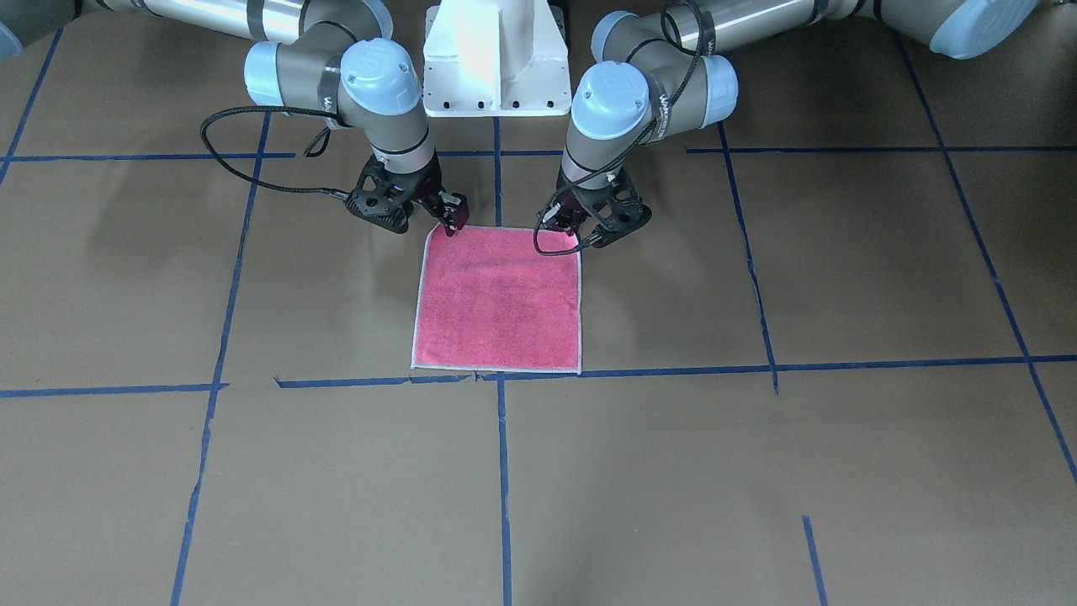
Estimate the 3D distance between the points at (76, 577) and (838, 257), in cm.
114.2
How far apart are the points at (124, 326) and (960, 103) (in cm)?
145.6
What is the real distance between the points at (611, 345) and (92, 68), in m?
1.029
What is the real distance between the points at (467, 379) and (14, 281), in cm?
68.3
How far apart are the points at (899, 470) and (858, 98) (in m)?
0.673
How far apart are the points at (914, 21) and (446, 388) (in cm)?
77.4
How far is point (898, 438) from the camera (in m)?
0.820
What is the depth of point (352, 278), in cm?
88.7
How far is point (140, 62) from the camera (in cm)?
104.3
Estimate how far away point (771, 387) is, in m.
0.845
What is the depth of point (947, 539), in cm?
76.7
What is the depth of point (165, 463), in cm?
76.6
